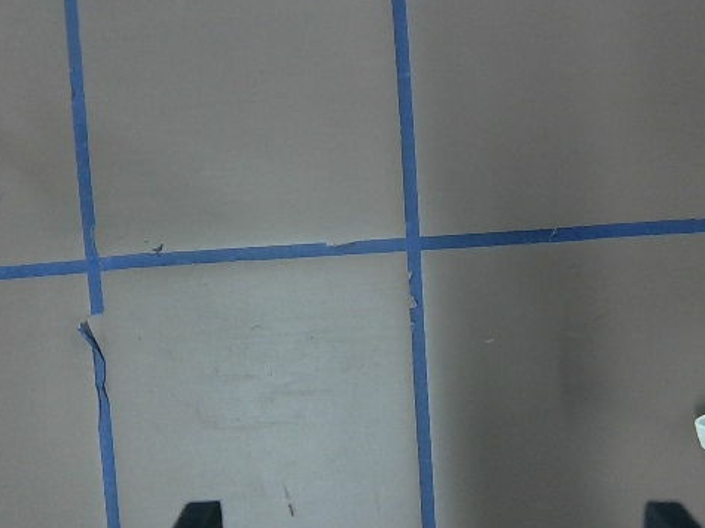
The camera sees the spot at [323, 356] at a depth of 20.0 inches.
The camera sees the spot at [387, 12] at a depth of 19.4 inches.
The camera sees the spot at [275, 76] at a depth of 19.8 inches.
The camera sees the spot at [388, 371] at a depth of 19.9 inches.
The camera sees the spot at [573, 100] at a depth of 19.1 inches.
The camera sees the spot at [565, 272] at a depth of 19.3 inches.
